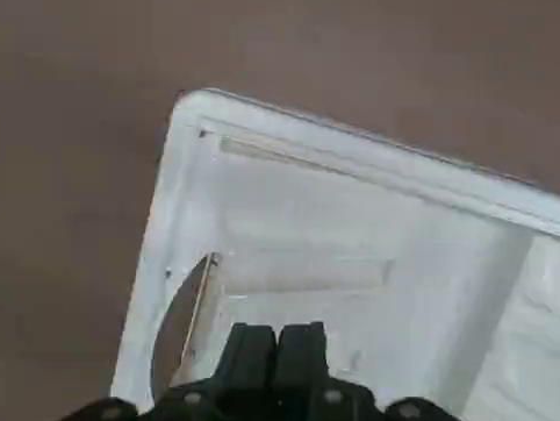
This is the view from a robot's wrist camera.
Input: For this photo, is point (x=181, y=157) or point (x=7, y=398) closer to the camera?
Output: point (x=181, y=157)
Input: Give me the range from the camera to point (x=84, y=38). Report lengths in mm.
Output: approximately 424 millimeters
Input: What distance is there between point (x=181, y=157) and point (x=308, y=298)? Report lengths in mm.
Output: approximately 251 millimeters
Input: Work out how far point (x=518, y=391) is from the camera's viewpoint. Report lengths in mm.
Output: approximately 435 millimeters
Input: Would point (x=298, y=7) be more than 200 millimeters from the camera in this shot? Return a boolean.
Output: true
